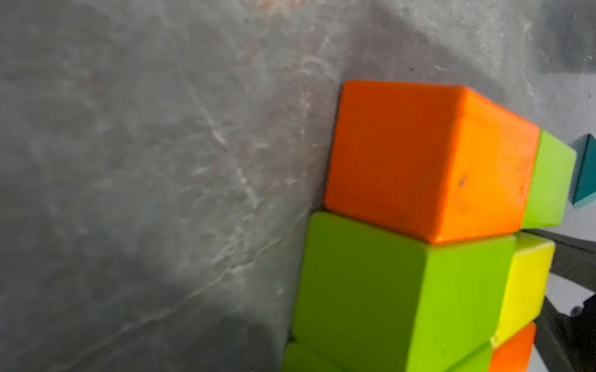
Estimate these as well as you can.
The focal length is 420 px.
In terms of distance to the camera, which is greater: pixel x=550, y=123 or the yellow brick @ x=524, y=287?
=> pixel x=550, y=123
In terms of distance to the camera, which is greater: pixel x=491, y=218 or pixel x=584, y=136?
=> pixel x=584, y=136
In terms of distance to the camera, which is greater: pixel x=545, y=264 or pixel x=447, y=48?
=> pixel x=545, y=264
